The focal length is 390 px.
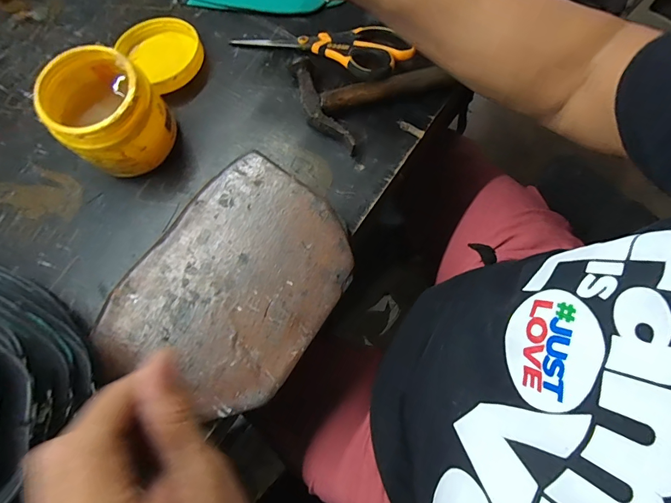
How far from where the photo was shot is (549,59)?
0.298 meters

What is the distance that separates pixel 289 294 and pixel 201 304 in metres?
0.080

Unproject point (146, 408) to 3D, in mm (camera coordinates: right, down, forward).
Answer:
(-80, 67, 165)

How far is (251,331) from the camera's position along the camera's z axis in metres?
0.345

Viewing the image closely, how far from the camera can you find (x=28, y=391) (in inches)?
9.46

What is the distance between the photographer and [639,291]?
0.633 feet

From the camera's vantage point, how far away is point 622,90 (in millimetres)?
263

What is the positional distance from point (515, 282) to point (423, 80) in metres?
0.236

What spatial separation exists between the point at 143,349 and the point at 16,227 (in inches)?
7.67

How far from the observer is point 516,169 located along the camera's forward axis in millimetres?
658

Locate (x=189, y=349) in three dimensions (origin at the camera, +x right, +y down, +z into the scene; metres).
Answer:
(-0.128, 0.085, 0.340)

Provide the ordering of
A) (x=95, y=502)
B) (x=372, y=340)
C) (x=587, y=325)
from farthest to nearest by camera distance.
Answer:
(x=372, y=340) > (x=587, y=325) > (x=95, y=502)

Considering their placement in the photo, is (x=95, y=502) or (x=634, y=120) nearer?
(x=95, y=502)

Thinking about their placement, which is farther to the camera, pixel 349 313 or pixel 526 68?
pixel 349 313

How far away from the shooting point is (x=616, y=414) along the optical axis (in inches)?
7.44

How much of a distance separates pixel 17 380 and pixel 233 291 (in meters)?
0.160

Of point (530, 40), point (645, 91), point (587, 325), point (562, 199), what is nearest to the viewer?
point (587, 325)

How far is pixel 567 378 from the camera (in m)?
0.216

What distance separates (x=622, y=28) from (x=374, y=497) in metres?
0.492

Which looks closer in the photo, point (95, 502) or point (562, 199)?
point (95, 502)

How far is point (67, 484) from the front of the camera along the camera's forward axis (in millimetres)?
138

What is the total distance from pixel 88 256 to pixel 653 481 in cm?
44.7

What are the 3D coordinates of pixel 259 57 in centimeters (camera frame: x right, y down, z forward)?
(-8.6, -22.0, 44.1)
